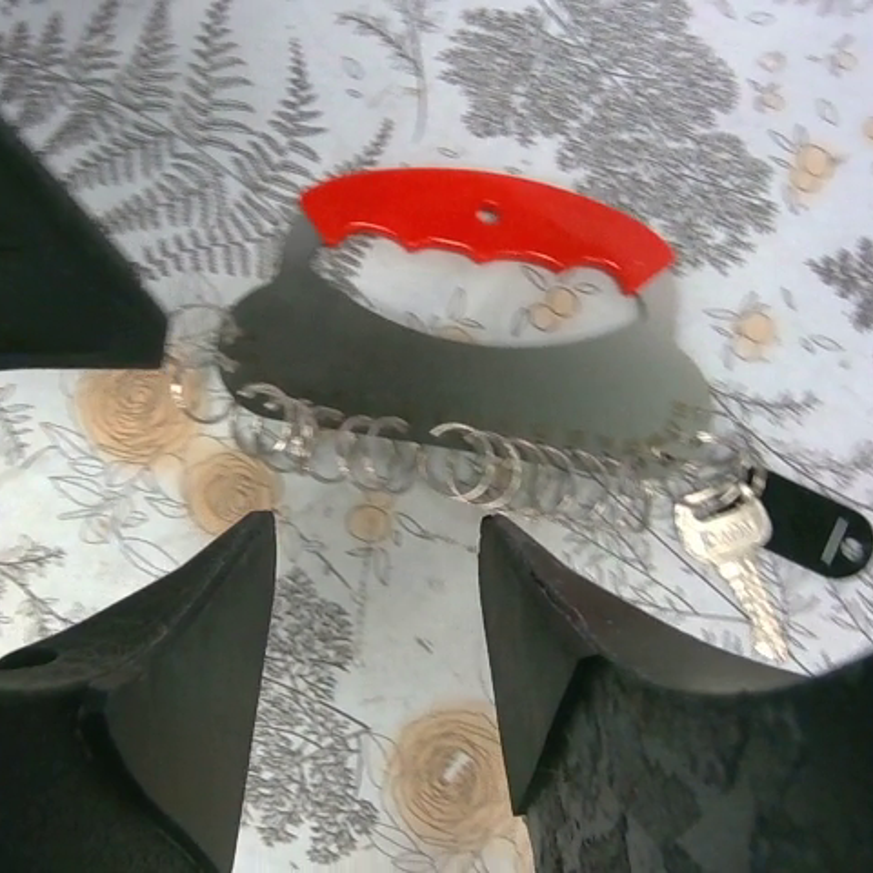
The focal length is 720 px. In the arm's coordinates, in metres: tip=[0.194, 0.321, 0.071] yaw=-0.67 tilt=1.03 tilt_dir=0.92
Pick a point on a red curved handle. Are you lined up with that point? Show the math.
Red curved handle: at (484, 217)
Spot straight below the gripper: (384, 541)
Offset right in the picture ≈ 0.032 m
Offset up in the picture ≈ 0.100 m
Picture right, in the arm's axes = (cos(yaw), sin(yaw)) = (cos(-0.67), sin(-0.67)) = (0.784, -0.621)
Picture up, in the arm's axes = (-sin(yaw), cos(yaw)) = (0.621, 0.784)
Move = offset right × picture right + offset up × picture up = 0.032 × (0.784, -0.621) + 0.100 × (0.621, 0.784) = (0.087, 0.059) m
New position = tip + move = (0.194, 0.321) + (0.087, 0.059) = (0.281, 0.380) m
Distance to move = √(0.087² + 0.059²) = 0.105 m
Lined up (within 0.02 m)? 0.105 ≥ 0.02, so no
